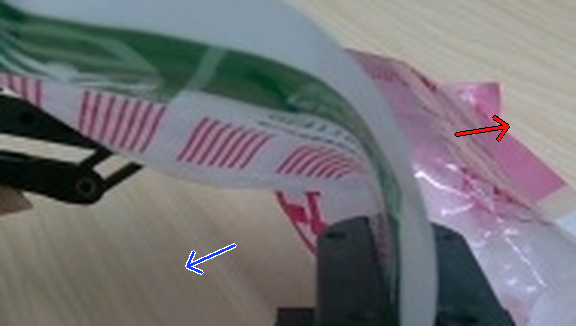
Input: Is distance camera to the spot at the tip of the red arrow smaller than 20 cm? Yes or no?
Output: no
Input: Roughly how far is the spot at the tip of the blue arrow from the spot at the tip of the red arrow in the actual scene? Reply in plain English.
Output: They're about 18.2 cm apart.
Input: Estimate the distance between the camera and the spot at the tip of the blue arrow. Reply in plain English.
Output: The camera is 28.9 cm from the spot at the tip of the blue arrow.
